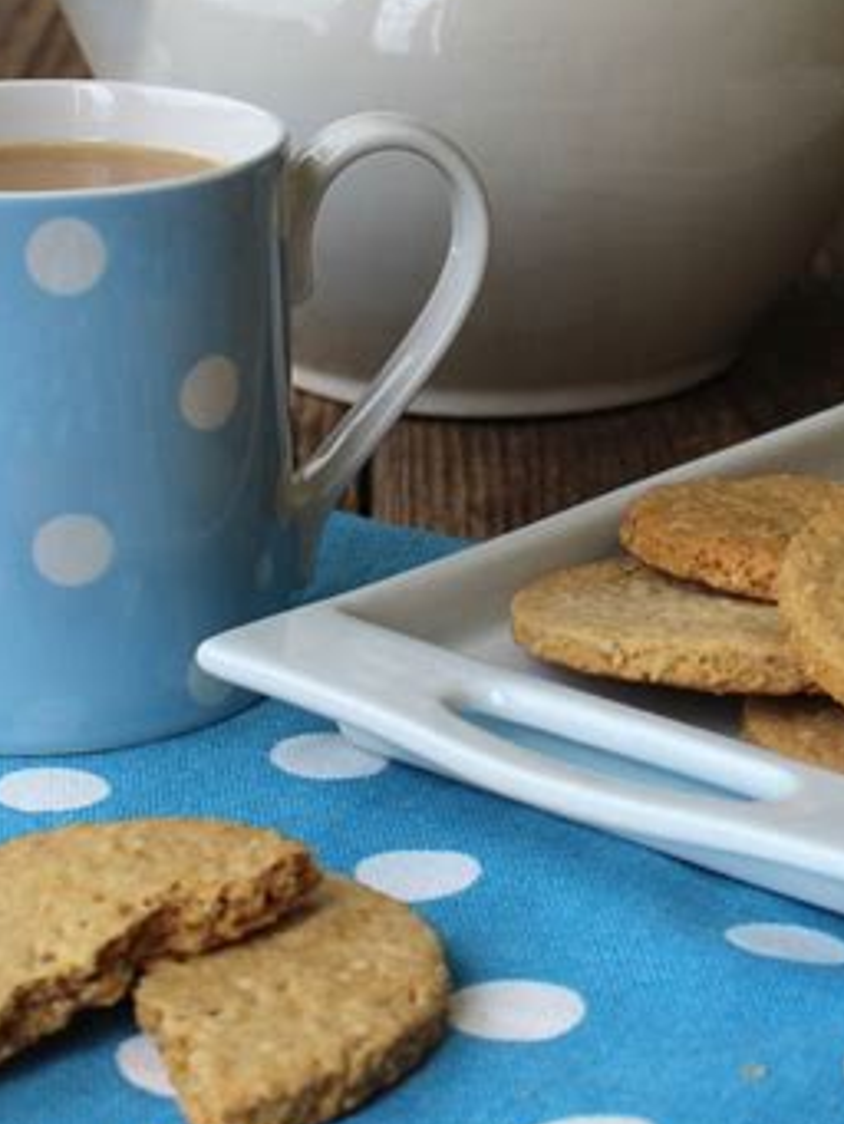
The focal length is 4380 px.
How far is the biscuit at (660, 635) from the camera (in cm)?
68.0
